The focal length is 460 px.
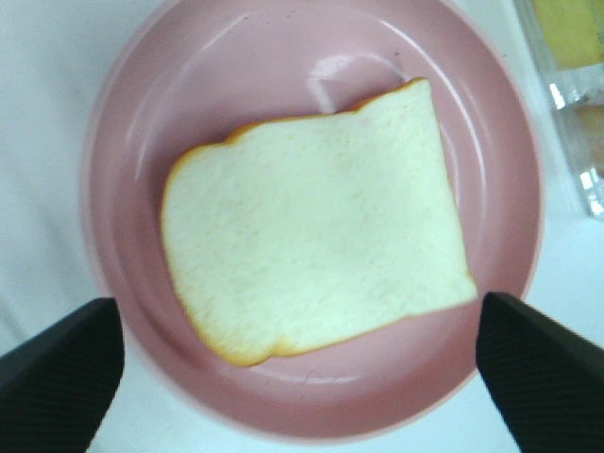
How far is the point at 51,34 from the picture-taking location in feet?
0.606

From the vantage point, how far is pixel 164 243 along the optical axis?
0.179m

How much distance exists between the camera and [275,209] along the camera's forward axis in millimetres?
191

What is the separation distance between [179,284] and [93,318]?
3.12 inches

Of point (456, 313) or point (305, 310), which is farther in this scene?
point (456, 313)

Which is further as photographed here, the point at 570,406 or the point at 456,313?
the point at 456,313

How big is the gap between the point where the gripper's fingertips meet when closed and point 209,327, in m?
0.077

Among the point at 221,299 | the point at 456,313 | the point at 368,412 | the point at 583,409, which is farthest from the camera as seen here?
the point at 456,313

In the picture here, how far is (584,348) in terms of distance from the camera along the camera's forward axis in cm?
8.9

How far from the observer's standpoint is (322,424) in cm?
20.8

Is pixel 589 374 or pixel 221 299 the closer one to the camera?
pixel 589 374

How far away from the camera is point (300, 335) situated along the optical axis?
19.8 cm

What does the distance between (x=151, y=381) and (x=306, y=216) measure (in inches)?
3.92

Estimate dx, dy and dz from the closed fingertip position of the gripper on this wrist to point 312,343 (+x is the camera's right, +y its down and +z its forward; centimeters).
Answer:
(0.6, 2.7, 7.9)

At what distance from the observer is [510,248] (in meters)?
0.238

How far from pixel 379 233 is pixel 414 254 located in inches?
0.80

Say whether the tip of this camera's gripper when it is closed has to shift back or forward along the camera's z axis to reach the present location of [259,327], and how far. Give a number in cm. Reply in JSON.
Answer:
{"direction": "forward", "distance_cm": 7.2}

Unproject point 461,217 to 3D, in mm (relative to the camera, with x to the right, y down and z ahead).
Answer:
(84, 6, 244)

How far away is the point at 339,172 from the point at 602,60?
0.146 m

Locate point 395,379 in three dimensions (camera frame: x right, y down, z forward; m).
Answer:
(0.047, 0.085, 0.229)

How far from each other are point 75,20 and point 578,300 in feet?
1.012

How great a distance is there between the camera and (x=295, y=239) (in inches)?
7.67

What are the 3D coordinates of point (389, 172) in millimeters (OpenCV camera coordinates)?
(40, -15, 207)

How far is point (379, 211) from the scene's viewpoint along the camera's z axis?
0.679 feet

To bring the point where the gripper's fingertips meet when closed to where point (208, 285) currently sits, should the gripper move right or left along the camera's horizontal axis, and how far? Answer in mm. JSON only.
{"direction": "left", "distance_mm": 36}

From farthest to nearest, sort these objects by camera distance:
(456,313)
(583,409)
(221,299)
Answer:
(456,313) → (221,299) → (583,409)

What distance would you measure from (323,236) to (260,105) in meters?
0.066
